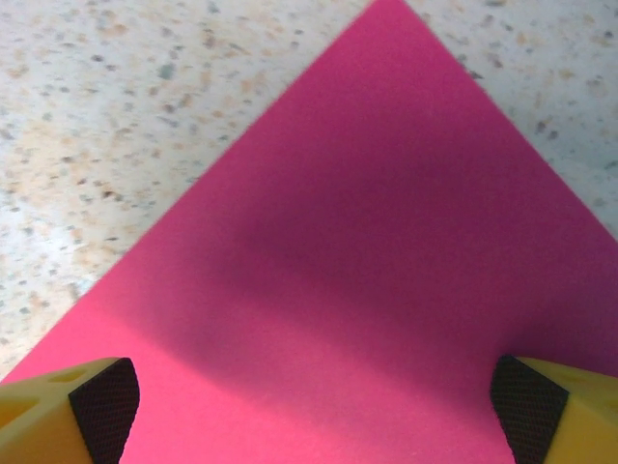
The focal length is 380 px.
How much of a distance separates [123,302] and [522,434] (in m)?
0.111

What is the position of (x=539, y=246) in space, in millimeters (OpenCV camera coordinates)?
(53, 2, 87)

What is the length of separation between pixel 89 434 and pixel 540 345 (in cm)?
10.2

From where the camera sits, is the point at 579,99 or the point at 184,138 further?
the point at 184,138

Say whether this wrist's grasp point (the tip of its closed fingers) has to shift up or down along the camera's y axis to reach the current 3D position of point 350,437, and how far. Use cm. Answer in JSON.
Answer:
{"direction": "down", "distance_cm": 2.1}

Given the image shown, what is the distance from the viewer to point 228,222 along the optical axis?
0.104 metres

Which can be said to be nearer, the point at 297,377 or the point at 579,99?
the point at 579,99

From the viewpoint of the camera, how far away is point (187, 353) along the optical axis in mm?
112

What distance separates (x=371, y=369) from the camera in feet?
0.328

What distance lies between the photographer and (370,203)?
0.311ft

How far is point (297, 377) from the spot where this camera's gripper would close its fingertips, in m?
0.014

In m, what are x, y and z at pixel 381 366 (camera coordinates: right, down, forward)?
(0.019, 0.034, 0.099)

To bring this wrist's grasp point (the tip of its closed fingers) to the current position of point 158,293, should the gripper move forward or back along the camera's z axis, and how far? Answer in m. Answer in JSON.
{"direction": "forward", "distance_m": 0.018}

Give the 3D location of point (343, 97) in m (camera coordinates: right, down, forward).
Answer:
(0.008, -0.034, 0.093)

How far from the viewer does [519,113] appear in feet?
0.278

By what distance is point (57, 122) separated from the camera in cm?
11.2

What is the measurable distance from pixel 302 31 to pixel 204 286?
0.072 metres

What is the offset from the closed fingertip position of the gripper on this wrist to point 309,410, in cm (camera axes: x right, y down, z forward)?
(-0.2, 1.4, 1.2)

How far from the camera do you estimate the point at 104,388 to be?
80mm

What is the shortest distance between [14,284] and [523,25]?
0.532 feet

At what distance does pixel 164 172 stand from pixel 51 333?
0.068 m

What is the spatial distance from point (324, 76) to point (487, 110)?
0.128 ft

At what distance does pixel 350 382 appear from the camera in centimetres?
10.2

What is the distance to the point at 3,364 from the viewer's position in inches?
5.06

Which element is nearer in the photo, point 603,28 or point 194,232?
point 603,28
